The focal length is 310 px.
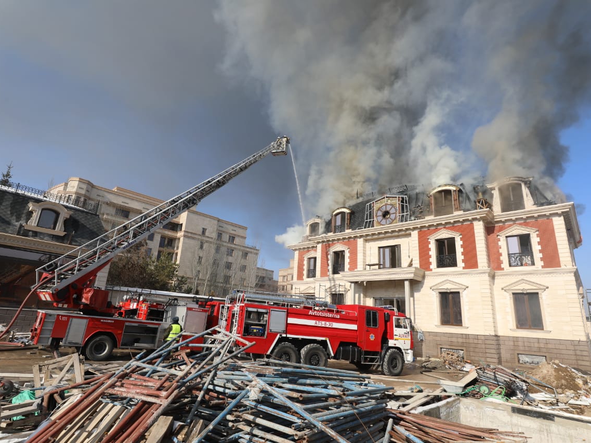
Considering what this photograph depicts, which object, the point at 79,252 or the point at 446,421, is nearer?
the point at 446,421

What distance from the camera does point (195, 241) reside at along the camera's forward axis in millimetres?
53104

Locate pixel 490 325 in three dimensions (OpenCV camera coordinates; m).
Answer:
(12.29, 6.57, 19.25)

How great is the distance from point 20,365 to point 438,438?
44.1 ft

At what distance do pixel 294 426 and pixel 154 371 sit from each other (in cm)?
288

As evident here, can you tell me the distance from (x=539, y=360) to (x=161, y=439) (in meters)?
21.9

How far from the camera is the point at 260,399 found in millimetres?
4932

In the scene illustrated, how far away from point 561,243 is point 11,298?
109 feet

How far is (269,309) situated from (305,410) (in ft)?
23.7

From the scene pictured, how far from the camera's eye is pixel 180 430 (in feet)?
14.2

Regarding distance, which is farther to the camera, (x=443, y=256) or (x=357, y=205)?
(x=357, y=205)

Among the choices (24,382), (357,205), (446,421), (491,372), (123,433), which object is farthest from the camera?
(357,205)

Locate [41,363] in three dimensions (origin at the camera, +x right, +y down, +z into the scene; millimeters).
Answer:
(-6635, 3730, 7990)

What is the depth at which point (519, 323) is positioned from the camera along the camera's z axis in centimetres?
1924

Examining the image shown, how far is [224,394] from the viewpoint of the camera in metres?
5.29

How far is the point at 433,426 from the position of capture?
21.0 feet

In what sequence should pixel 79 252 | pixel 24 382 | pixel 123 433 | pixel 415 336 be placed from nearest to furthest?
pixel 123 433 → pixel 24 382 → pixel 79 252 → pixel 415 336

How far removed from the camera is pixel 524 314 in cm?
1916

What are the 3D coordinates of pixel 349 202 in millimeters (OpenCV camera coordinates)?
(5578, -1964, 31544)

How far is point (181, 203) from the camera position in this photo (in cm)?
1547

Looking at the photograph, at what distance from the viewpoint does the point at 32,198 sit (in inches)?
808

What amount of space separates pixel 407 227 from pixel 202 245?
3920 centimetres

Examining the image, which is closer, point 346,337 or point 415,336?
point 346,337
